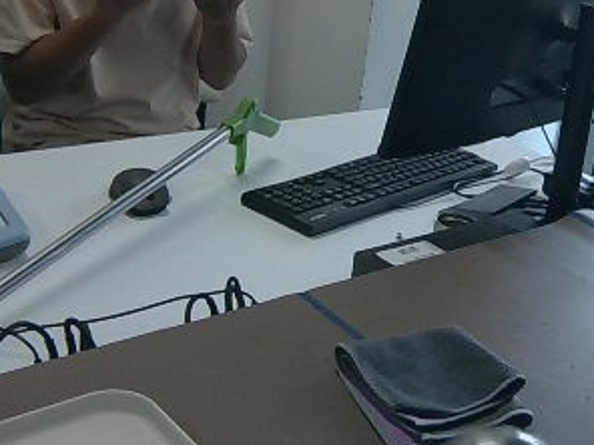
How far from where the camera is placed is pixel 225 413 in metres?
0.705

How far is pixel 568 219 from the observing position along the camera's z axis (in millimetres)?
1108

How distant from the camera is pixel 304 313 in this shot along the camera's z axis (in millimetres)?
851

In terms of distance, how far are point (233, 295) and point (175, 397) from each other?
26.4 cm

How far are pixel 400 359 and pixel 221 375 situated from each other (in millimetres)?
142

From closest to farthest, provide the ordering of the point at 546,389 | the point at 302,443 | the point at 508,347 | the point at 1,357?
the point at 302,443 → the point at 546,389 → the point at 508,347 → the point at 1,357

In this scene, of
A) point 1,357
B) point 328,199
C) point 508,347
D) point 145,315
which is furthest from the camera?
point 328,199

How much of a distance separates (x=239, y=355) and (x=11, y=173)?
2.219 feet

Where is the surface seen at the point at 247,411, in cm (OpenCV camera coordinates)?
(-3.5, 14.0, 70.8)

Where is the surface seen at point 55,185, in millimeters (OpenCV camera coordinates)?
(-321, -51, 1314)

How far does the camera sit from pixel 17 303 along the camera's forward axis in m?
1.019

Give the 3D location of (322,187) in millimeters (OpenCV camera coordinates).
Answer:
(37, -51, 1362)

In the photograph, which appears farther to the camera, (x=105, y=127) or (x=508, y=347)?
(x=105, y=127)

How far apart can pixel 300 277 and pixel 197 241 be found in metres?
0.147

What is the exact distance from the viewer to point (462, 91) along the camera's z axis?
116.2 centimetres

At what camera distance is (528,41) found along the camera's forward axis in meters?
1.207

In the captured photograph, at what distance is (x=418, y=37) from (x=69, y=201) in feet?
1.687

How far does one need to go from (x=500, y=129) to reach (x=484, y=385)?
61.2cm

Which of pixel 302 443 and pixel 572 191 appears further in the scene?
pixel 572 191

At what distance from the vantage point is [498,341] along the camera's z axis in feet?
2.713

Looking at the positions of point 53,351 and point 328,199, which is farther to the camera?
point 328,199

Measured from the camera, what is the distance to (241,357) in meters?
0.778

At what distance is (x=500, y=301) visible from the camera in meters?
0.897
